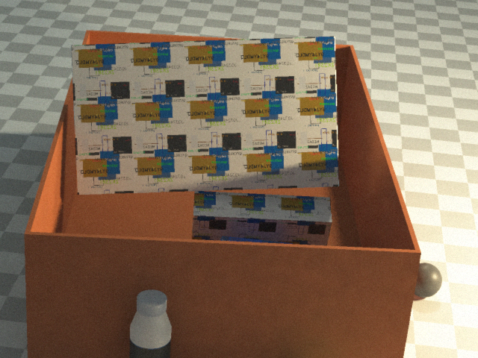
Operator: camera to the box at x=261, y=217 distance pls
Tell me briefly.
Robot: It's 1.30 m away.
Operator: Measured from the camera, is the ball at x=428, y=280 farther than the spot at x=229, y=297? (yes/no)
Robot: yes
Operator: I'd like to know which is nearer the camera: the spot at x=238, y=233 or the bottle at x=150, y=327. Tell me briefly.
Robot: The bottle at x=150, y=327 is nearer.
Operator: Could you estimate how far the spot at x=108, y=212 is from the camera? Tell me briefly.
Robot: The camera is 1.46 m from the spot at x=108, y=212.
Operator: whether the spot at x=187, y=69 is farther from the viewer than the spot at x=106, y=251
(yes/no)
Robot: yes
